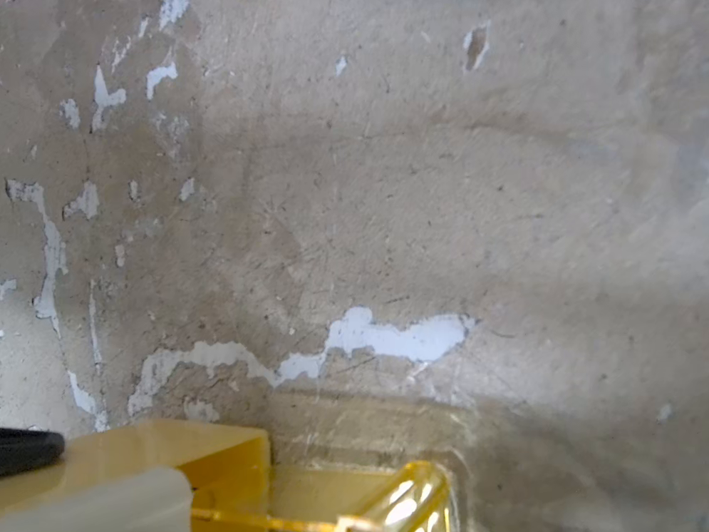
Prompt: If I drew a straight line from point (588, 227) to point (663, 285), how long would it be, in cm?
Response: 1.8 centimeters

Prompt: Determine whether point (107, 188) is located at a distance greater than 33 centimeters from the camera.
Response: no

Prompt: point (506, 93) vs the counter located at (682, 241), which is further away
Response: point (506, 93)

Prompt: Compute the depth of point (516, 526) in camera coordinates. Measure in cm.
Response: 10.1 centimeters

